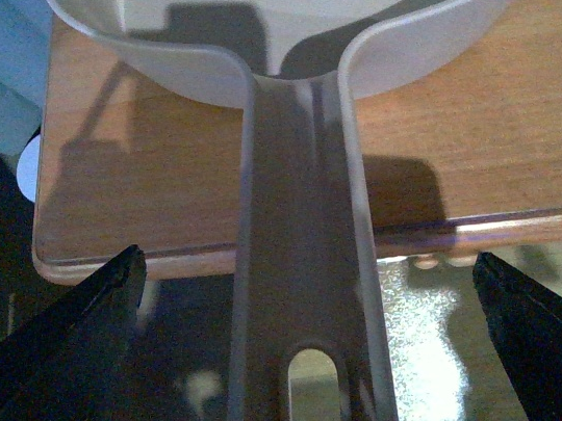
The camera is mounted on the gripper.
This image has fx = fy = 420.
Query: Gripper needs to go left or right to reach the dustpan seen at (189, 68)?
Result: left
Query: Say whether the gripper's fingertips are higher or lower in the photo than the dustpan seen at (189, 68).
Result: lower
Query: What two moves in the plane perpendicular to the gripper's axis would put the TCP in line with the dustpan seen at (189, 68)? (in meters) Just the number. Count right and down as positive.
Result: (-0.036, -0.032)
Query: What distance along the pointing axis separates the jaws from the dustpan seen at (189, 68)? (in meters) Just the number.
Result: 0.061
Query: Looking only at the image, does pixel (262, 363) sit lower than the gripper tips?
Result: yes
